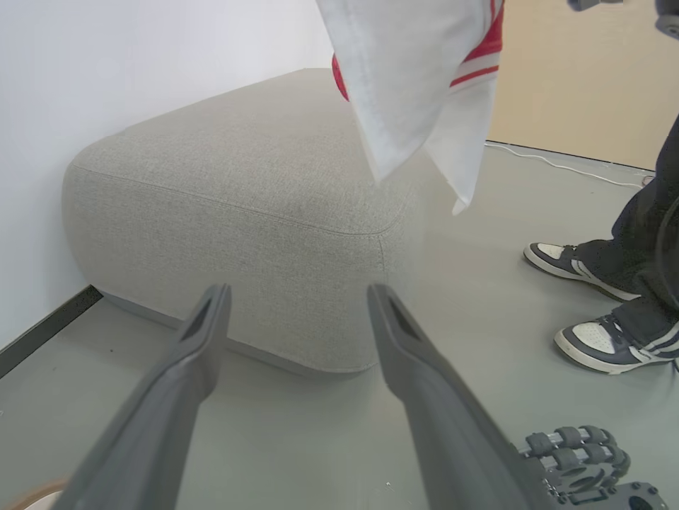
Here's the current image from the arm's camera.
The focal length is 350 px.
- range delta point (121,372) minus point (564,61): -0.98 m.
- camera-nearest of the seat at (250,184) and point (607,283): The seat at (250,184).
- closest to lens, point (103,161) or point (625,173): Point (103,161).
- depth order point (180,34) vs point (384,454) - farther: Point (180,34).
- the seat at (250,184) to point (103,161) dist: 0.24 m.
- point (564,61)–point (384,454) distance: 1.79 m.
